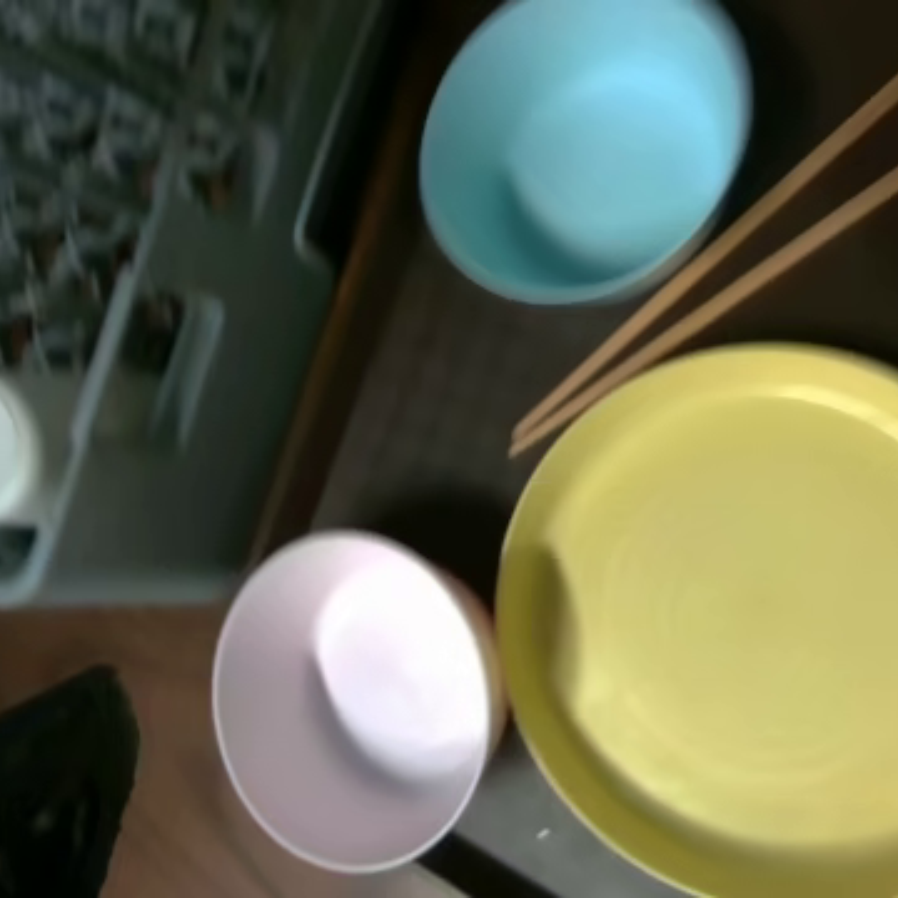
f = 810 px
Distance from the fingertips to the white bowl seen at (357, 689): 10.5 inches.
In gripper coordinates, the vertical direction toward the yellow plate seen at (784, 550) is down.
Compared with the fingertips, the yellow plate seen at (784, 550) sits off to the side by 3.6 inches right.
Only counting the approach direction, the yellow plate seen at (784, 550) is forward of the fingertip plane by 6.8 inches.
